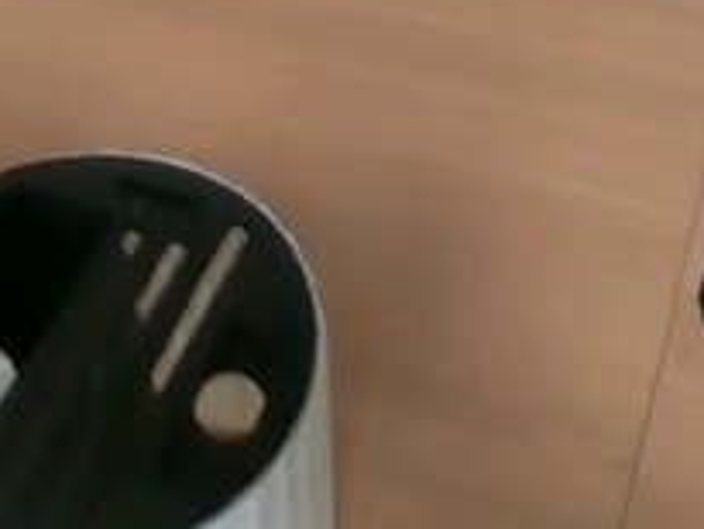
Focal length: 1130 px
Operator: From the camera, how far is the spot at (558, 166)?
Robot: Somewhere near 67.3cm.
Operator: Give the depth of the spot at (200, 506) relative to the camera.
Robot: The camera is 32.3cm from the spot at (200, 506).
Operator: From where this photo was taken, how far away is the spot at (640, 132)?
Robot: Maybe 69.1cm.
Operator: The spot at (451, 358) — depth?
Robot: Somewhere near 58.6cm.
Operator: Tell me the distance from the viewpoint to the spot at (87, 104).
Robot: Approximately 71.4cm.
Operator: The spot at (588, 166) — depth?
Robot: Close to 67.3cm.
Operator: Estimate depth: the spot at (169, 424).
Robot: It's roughly 33.5cm from the lens.
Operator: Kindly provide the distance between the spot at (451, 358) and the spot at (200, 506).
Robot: Straight line: 28.0cm.
